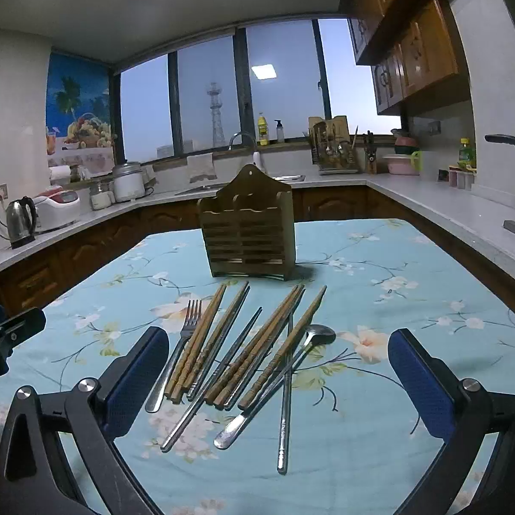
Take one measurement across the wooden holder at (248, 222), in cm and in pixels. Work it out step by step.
Real size ≈ 19.2 cm
Edge pixels: (244, 166), (248, 274)
Size in pixels = sqrt((248 - 244)^2 + (274 - 166)^2) = 108 px
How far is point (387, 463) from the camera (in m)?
0.126
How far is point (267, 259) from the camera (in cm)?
42.3
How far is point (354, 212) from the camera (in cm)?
142.0
